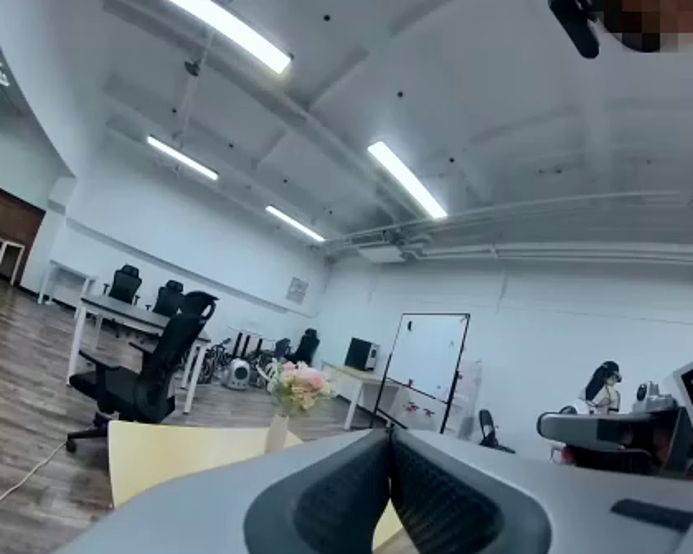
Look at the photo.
Distance of point x=193, y=160 from camera < 7 m? Yes or no?
Answer:
yes
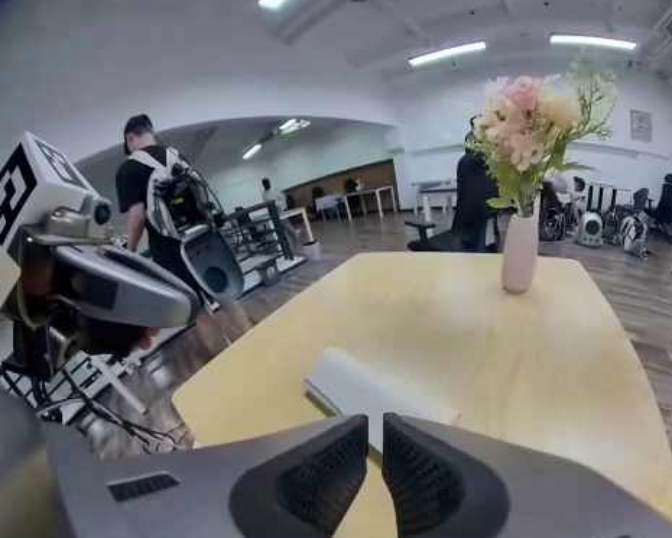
Distance of point x=281, y=376 from camera < 0.14 m? Yes or no?
Answer:
no
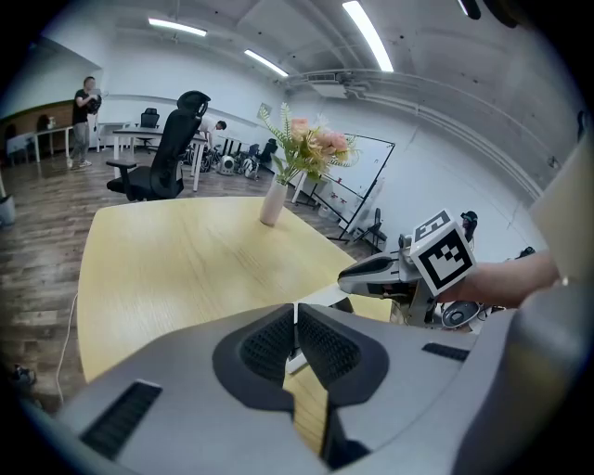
Distance of point x=238, y=184 from camera < 1 m? Yes or no?
Answer:
no
